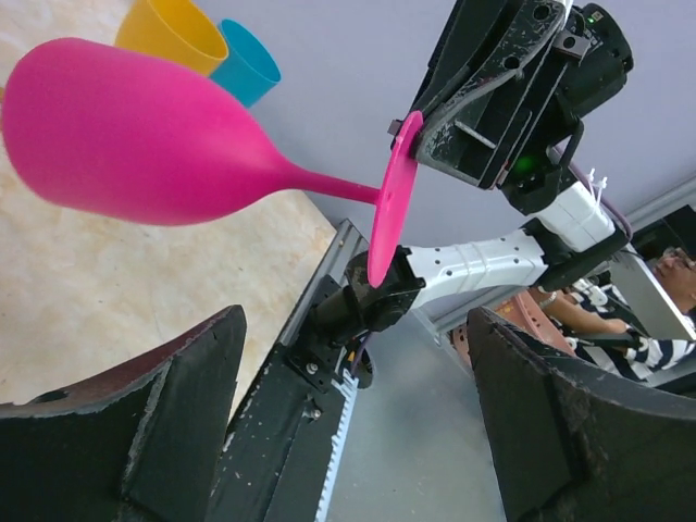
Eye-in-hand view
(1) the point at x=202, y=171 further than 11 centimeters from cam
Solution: Yes.
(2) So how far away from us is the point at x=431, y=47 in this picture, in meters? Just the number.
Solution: 0.667
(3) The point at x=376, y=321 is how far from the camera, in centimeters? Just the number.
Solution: 49.0
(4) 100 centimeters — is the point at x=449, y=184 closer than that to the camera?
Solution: Yes.
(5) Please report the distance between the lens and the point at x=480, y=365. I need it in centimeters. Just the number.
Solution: 13.0
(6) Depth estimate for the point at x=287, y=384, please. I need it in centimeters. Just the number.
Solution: 46.8
